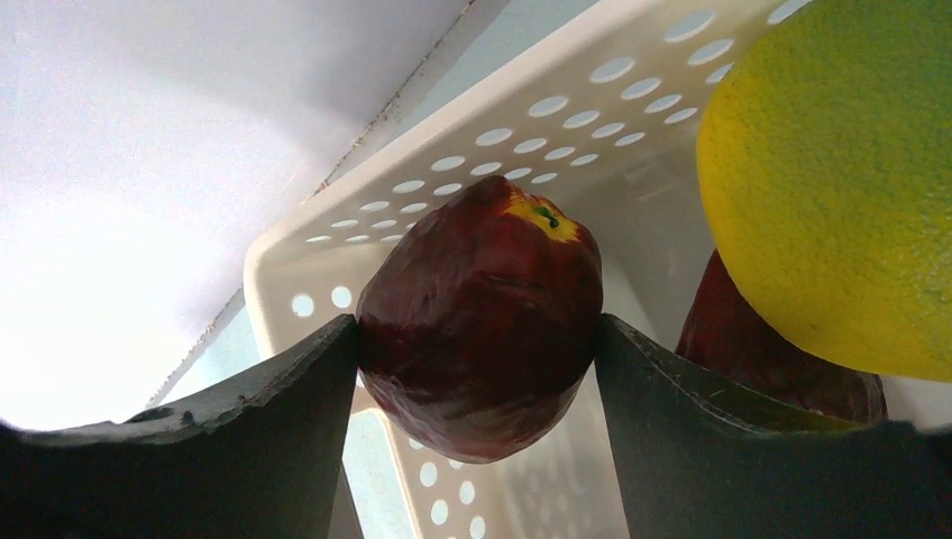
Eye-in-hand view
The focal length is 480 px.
object width the dark maroon apple located at <483, 326> = 6.1 cm
depth of the yellow-green fruit located at <842, 168> = 7.5 cm
the yellow-green fruit located at <842, 168> to the white basket located at <472, 147> straight line = 7.6 cm
